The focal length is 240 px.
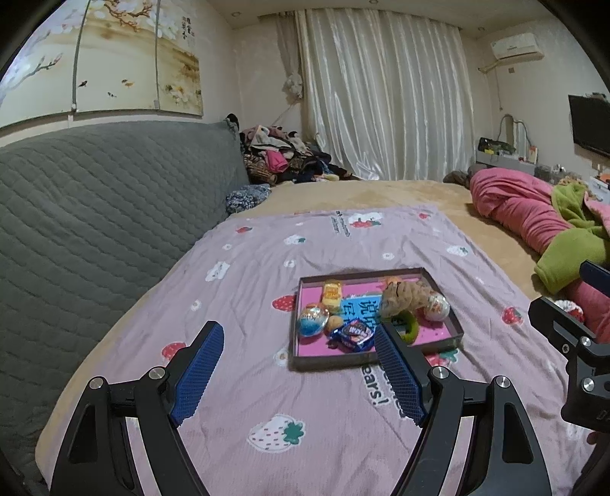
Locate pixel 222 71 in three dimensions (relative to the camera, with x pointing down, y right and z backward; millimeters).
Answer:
(-1938, -804, -1730)

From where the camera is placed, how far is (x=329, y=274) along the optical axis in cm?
58.4

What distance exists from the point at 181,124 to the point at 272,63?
6.226ft

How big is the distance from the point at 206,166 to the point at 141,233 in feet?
2.10

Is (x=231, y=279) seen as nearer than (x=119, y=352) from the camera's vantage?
No

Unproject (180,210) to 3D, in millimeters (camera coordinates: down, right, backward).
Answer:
(-213, -504, -879)

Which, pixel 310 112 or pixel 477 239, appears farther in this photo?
pixel 310 112

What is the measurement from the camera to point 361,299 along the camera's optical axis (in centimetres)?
49.9

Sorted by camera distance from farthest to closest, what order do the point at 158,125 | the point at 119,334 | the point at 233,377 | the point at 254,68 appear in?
the point at 254,68 → the point at 158,125 → the point at 119,334 → the point at 233,377

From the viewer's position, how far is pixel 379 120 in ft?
7.17

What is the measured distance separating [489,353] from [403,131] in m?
2.72

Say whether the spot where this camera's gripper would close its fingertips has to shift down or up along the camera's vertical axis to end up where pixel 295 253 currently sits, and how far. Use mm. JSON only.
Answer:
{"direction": "up", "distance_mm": 58}

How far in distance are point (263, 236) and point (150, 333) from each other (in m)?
0.51

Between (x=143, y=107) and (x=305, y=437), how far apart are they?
56.30 inches

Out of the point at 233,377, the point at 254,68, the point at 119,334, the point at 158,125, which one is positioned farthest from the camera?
the point at 254,68

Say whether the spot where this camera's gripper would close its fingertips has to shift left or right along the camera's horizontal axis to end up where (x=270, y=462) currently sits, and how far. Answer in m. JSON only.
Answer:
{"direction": "left", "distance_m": 0.039}

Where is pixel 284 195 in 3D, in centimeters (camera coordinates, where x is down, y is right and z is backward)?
(-40.3, -10.1, -141.4)

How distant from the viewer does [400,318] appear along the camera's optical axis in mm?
427

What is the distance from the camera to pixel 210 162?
1177 millimetres

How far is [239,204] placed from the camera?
4.187ft

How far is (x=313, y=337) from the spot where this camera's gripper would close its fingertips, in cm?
31.2

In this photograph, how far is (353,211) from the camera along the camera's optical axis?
968 mm

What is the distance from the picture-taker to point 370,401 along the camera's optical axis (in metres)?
0.29

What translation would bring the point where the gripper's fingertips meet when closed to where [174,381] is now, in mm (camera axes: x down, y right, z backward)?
(8, -45, 63)

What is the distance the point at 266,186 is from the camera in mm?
1539

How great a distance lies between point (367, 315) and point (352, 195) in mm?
962
